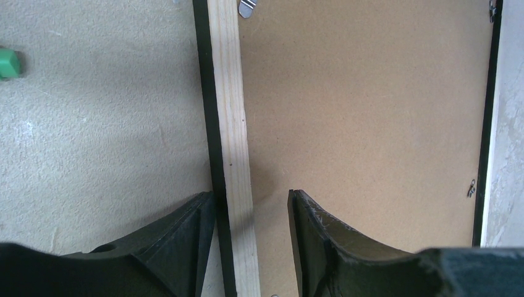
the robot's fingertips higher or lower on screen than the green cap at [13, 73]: lower
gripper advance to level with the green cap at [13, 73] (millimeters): 7
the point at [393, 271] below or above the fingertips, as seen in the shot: below
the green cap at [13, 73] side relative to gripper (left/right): left
